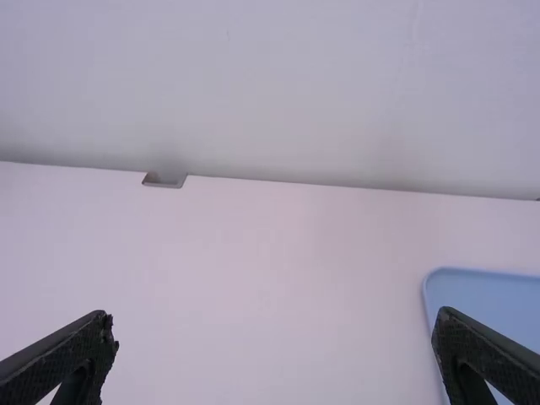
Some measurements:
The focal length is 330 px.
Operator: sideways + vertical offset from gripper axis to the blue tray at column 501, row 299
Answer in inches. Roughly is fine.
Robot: Right 10in, then down 7in
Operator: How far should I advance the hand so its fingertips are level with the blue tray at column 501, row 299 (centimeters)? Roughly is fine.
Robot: 21cm
